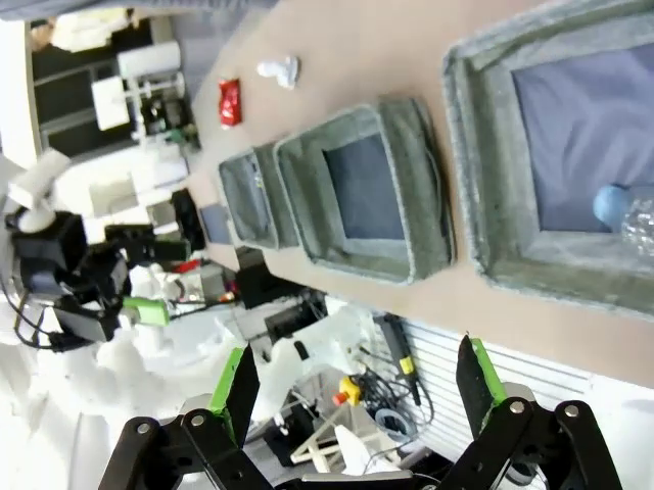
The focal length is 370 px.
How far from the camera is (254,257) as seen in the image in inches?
79.98

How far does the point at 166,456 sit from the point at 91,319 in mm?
241

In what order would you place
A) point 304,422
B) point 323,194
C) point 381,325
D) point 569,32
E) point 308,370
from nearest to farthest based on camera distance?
point 569,32, point 323,194, point 381,325, point 308,370, point 304,422

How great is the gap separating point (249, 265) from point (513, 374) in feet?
5.148

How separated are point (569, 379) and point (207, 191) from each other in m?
1.942

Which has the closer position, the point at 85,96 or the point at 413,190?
the point at 413,190

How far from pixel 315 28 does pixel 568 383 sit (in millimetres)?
693

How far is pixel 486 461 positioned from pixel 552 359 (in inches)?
14.56

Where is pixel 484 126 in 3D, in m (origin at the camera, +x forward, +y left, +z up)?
(0.328, -0.151, 0.122)

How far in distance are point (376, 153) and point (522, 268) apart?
0.267 metres

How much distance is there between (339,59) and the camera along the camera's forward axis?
503 mm

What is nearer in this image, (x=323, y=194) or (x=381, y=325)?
(x=323, y=194)

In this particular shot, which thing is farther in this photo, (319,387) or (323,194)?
(319,387)

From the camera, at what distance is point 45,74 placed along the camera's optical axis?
368.6 cm

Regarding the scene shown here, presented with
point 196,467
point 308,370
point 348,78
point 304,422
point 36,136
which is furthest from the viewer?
point 36,136

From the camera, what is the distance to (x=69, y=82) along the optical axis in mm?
3935

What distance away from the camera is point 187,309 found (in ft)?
6.766

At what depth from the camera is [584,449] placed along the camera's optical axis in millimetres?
67

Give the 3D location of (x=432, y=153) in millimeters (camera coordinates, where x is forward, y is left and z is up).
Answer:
(418, -121, 115)

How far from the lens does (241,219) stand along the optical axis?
951 millimetres

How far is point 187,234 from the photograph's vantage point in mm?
2403

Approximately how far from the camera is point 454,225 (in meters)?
0.438

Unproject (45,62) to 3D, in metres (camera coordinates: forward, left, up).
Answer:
(3.623, 3.979, 2.647)
